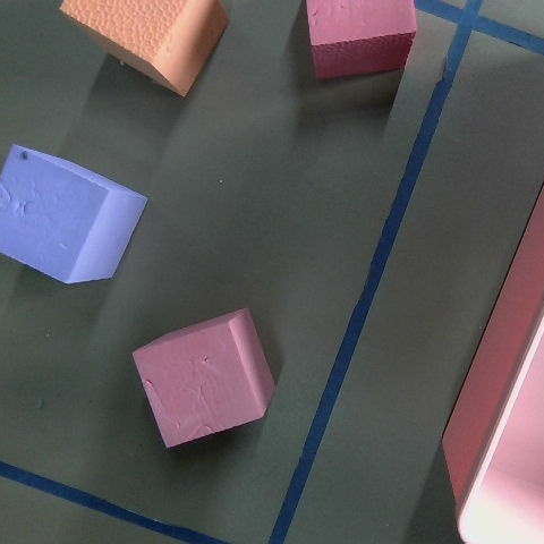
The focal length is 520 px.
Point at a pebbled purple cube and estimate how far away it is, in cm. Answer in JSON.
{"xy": [60, 218], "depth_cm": 29.6}
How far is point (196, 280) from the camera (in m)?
0.356
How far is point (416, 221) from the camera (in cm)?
35.4
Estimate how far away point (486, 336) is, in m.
0.348
